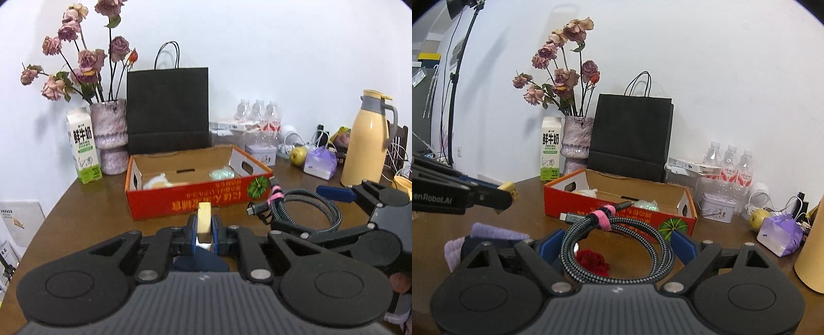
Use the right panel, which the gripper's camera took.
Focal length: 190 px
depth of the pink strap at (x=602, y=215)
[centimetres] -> 15.4 centimetres.
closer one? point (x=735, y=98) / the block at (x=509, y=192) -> The block at (x=509, y=192).
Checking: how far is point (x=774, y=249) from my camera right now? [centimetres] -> 33.2 centimetres.
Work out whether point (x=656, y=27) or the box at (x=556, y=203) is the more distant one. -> Point (x=656, y=27).
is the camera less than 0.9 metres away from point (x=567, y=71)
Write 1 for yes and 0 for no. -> 1
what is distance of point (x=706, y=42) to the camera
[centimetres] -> 49.6 centimetres.
